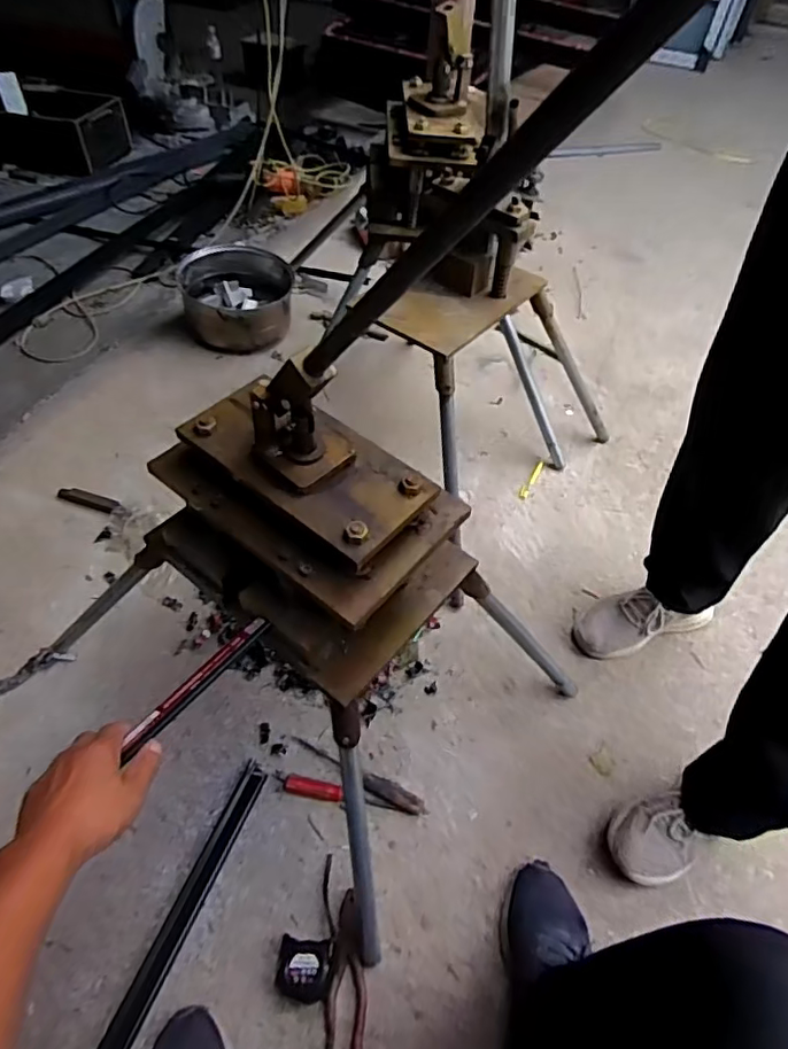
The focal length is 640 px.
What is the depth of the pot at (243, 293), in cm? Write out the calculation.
Opposite edges: (176, 280), (296, 280)
True size ≈ 30.1 cm
Size in the image = 296 - 176 = 120 px
Depth = focal length * true size / size in the image = 640 * 30.1 / 120 = 160.5 cm
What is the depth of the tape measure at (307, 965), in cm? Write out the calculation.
Opposite edges: (303, 939), (303, 1005)
True size ≈ 8.2 cm
Size in the image = 1005 - 939 = 66 px
Depth = focal length * true size / size in the image = 640 * 8.2 / 66 = 79.5 cm
